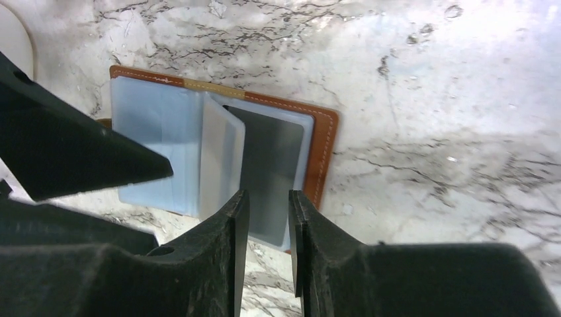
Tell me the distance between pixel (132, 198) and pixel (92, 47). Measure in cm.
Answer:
11.5 centimeters
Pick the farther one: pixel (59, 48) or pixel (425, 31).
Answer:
Pixel (59, 48)
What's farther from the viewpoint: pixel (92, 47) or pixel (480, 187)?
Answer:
Pixel (92, 47)
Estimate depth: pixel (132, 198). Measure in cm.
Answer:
21.4 centimeters
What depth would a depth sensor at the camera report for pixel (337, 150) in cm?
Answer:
16.6 centimeters
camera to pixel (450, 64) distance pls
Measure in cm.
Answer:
13.2 centimeters
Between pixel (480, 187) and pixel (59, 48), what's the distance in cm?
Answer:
30.2 centimeters
